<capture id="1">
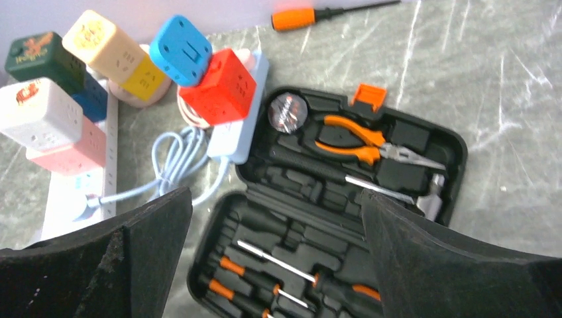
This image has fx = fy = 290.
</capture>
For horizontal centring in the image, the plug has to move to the right.
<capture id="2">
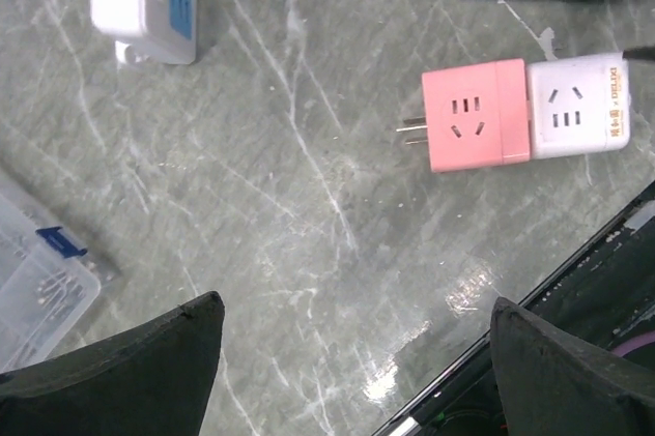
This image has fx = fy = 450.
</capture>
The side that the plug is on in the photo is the right.
